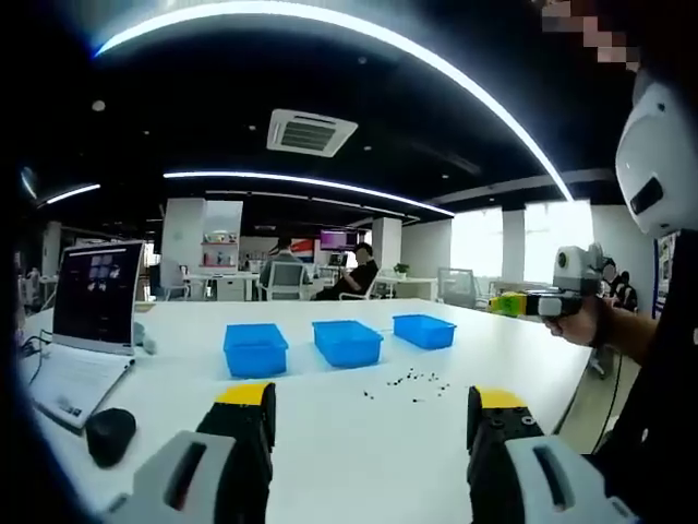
[request] Please report how much more distance separates the camera from the surface at (231, 248) than from the surface at (481, 133). I need it in m. Return JSON.
[reply] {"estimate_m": 1.48}
[request] What's the distance to the surface at (398, 169) from the camera position? I need it in m. Return JSON.
[reply] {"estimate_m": 3.31}
[request] Estimate how far from the lens the surface at (333, 378) is. I need it in m. Return JSON.
[reply] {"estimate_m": 0.38}
